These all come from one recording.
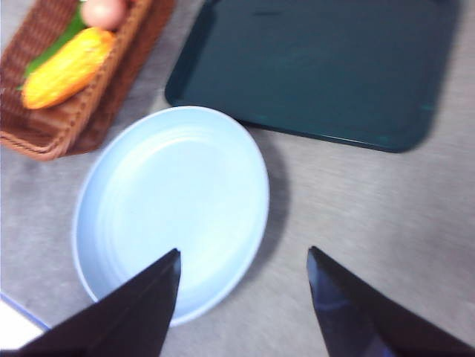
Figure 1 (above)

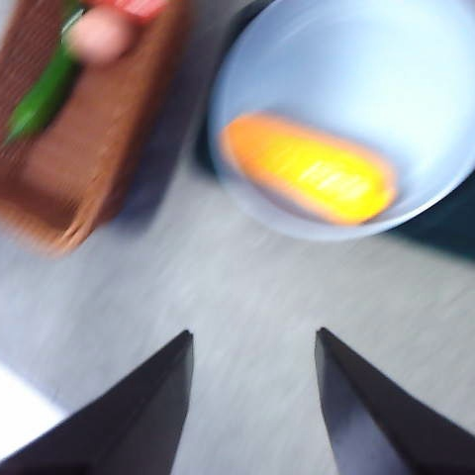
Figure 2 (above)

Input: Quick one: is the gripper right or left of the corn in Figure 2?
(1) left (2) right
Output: 1
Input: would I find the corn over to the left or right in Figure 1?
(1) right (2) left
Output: 2
